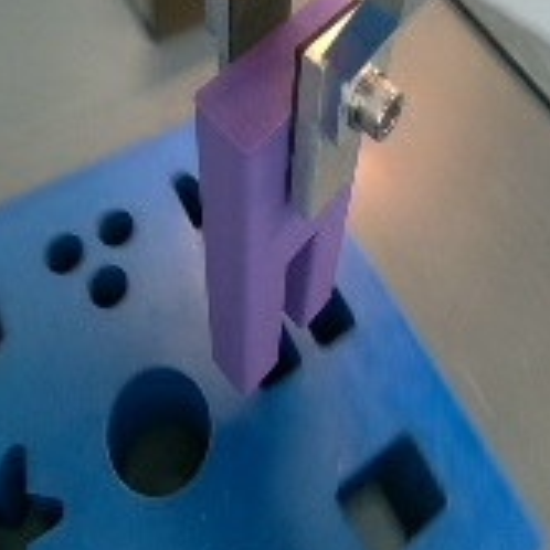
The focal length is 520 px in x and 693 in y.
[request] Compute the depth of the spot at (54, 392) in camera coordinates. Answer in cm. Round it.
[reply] 21cm
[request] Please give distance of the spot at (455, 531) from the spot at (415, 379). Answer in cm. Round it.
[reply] 5cm
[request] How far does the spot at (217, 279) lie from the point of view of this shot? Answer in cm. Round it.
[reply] 17cm
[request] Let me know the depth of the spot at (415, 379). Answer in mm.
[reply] 245mm
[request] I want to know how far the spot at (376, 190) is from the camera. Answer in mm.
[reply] 362mm
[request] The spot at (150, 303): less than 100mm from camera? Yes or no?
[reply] no
